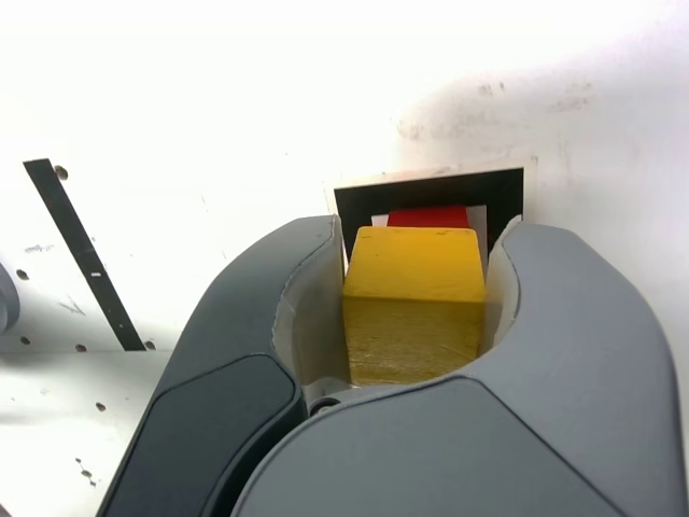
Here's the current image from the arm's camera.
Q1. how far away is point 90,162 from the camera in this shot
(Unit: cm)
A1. about 24.8 centimetres

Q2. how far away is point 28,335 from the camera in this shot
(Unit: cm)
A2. about 33.3 centimetres

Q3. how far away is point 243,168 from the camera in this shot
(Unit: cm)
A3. about 23.3 centimetres

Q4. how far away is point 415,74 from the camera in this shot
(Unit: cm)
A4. about 19.5 centimetres

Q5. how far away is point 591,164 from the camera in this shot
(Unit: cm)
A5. about 20.0 centimetres

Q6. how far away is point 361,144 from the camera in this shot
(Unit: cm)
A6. about 21.5 centimetres

